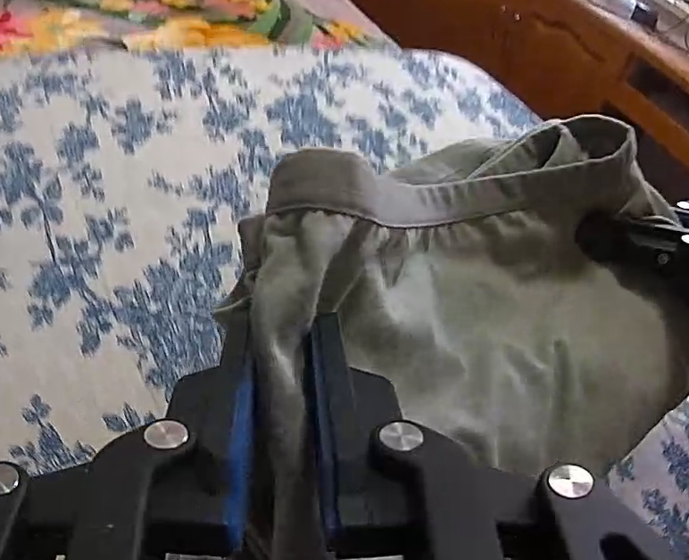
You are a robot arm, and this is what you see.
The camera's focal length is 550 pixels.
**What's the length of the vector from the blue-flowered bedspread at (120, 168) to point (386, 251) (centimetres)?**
Roughly 20.0 cm in a straight line.

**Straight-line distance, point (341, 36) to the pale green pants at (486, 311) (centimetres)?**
Straight line: 115.6 cm.

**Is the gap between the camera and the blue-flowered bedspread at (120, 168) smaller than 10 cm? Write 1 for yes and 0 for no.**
0

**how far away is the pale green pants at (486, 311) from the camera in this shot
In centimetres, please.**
The depth is 14.9 cm.

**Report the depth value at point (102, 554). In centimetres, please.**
About 5.5 cm from the camera.

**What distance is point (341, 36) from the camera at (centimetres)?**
I'd estimate 116.3 cm.

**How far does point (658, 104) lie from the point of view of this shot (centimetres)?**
The camera is 118.7 cm from point (658, 104).

